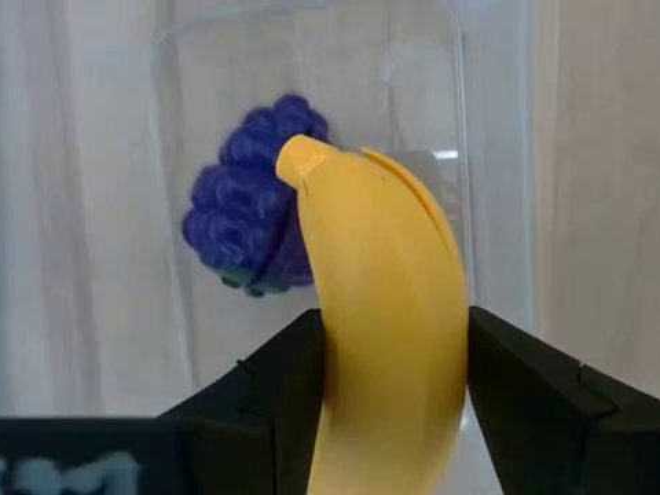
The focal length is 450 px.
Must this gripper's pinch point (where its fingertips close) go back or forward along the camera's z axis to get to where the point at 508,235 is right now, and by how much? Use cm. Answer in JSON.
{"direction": "forward", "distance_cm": 5.2}

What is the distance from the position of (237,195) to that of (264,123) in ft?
0.08

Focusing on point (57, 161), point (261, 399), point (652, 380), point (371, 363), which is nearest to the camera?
point (261, 399)

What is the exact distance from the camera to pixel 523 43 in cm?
15.1

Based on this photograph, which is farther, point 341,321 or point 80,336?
point 80,336

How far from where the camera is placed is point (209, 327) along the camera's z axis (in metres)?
0.19

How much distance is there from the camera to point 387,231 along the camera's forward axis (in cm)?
8.4

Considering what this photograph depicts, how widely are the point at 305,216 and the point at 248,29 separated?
109mm

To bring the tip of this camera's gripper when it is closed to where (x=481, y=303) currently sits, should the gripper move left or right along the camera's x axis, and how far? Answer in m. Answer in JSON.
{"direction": "right", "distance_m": 0.042}

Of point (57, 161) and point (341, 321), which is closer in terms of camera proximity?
point (341, 321)

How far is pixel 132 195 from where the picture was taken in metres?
0.18

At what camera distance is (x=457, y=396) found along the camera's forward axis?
0.09m

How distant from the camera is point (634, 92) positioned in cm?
14.7

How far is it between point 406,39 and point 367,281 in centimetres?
11.1

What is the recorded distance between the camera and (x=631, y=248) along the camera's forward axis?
0.15 metres

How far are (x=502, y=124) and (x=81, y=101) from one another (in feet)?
0.54

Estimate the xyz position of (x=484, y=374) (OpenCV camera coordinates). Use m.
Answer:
(0.031, 0.026, 0.088)

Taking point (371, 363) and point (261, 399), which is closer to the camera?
point (261, 399)

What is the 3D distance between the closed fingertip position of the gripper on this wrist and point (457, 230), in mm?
68

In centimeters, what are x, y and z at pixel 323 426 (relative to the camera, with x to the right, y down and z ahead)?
(-0.1, 3.5, 8.8)

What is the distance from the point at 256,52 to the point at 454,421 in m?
0.14

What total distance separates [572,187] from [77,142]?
0.19 metres

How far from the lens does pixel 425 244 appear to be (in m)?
0.08

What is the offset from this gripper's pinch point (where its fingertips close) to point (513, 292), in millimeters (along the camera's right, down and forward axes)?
(53, -2, 54)

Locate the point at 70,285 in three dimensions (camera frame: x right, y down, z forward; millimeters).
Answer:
(-111, 16, 195)

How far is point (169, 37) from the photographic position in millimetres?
173

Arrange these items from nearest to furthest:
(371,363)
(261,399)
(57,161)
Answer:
(261,399) → (371,363) → (57,161)
